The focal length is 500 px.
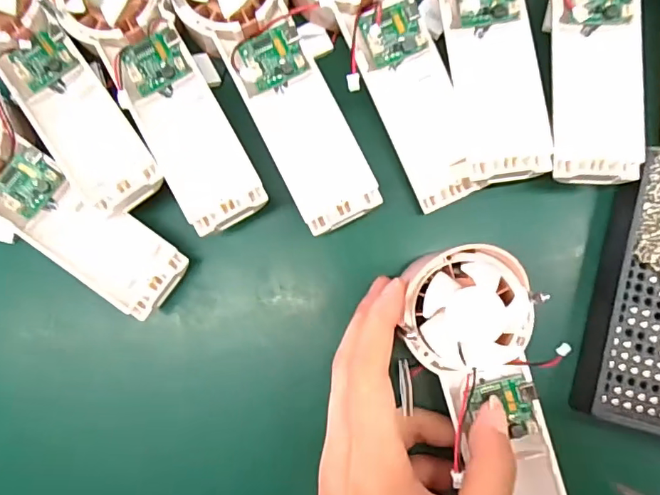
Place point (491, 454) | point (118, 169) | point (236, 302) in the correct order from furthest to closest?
point (236, 302), point (118, 169), point (491, 454)

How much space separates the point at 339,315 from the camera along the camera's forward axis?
284 millimetres

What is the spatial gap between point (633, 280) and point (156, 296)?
0.818 ft

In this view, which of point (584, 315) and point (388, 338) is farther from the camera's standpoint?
point (584, 315)

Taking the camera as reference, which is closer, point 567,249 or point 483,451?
point 483,451

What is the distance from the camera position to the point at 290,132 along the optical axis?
0.882ft

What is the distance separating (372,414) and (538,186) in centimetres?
16.0

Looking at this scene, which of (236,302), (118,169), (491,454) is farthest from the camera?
(236,302)

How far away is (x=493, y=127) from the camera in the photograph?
26.2 centimetres

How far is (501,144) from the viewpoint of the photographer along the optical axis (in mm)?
259

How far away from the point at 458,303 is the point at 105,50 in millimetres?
228

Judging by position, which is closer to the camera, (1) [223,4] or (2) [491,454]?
(2) [491,454]

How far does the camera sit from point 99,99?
0.264 m

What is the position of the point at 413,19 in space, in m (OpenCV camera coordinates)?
(0.044, -0.122, 0.267)

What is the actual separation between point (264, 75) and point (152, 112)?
64 millimetres

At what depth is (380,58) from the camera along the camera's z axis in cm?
26.6

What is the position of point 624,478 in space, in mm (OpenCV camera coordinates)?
(155, 122, 275)

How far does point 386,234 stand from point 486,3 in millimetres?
131

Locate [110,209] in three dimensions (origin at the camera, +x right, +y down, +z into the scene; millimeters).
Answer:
(-114, -20, 255)

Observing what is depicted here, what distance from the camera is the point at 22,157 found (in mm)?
267

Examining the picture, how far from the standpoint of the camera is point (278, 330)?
285 mm

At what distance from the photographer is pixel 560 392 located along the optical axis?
10.84 inches
